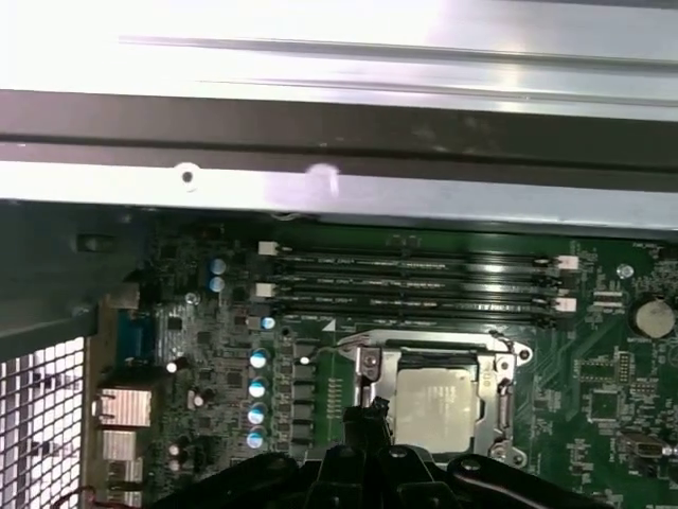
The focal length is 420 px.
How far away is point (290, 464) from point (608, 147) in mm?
96

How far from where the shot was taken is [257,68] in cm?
23.6

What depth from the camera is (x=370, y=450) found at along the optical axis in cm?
12.3

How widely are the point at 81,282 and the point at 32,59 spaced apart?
17.6cm

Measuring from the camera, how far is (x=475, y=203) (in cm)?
7.1

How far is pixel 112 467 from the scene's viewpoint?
0.207 metres

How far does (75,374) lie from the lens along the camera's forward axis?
0.180 m

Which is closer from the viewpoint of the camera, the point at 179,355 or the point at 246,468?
the point at 246,468

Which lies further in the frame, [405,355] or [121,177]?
[405,355]

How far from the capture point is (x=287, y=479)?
0.099m

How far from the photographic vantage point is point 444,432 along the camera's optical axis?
8.46 inches

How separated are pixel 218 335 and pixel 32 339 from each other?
8.7 centimetres

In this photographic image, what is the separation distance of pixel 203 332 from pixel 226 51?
157 mm

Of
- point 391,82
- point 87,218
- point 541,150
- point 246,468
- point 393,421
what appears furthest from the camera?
point 391,82

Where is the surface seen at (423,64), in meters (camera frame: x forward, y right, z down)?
(0.236, 0.048, -0.111)

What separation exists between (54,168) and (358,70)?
0.652 ft

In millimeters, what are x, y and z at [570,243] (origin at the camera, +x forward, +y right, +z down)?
(223, 124, -9)

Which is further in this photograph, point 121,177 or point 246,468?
point 246,468

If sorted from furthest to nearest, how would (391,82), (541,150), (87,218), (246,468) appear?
(391,82) > (87,218) > (246,468) > (541,150)

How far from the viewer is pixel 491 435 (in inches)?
8.53

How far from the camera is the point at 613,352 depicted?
0.733 feet

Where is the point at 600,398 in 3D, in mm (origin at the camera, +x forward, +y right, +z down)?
(223, 141, 74)
